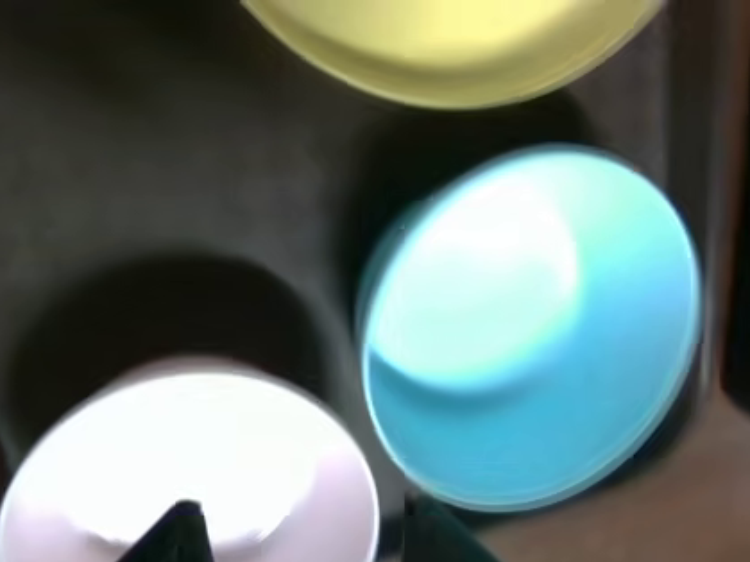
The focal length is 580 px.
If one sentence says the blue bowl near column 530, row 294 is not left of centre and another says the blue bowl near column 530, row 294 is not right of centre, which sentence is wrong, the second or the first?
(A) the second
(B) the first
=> (A) the second
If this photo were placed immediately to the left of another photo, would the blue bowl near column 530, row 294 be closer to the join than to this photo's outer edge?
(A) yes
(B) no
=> (A) yes
